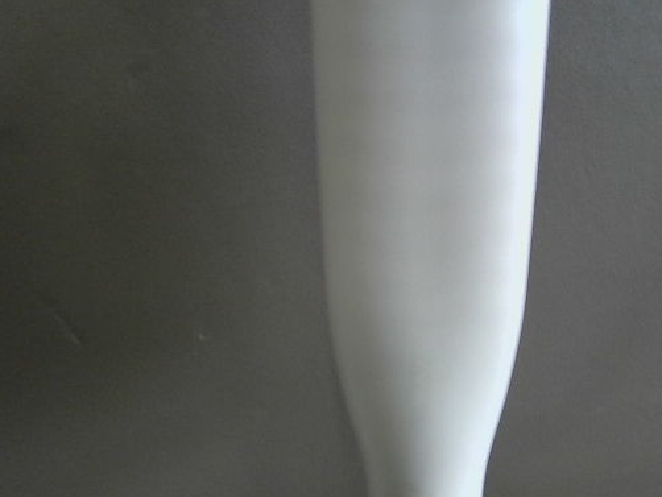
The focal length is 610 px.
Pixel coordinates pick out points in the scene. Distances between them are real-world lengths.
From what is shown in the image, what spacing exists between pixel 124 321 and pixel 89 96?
3.00 inches

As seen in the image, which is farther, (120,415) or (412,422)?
(120,415)

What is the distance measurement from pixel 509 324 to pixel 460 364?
0.014 m

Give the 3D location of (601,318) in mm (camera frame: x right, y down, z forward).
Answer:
(96, 25, 212)

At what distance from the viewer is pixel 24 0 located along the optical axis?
185 mm

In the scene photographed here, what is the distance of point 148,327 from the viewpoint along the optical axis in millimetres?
218

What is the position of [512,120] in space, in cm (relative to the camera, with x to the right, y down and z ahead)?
(3.3, -2.4, 11.1)

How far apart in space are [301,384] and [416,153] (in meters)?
0.136

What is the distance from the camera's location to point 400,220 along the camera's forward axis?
109mm

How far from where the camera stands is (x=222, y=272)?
210mm

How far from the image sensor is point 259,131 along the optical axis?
0.640ft

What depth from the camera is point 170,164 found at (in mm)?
199

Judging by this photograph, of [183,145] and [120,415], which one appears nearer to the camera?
[183,145]

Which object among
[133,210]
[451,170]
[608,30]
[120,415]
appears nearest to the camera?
[451,170]

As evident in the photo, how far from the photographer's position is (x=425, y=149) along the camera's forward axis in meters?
0.107

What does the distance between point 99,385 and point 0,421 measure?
0.041m

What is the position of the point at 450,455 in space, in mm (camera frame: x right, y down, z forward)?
(22, 39, 112)

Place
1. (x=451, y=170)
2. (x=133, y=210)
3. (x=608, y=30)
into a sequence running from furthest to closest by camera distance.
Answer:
(x=133, y=210) → (x=608, y=30) → (x=451, y=170)

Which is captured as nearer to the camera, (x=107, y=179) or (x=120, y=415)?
(x=107, y=179)

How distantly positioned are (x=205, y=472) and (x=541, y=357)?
0.135 meters

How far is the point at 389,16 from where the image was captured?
106 mm

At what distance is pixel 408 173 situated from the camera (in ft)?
0.355

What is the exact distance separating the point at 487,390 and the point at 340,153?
0.053m
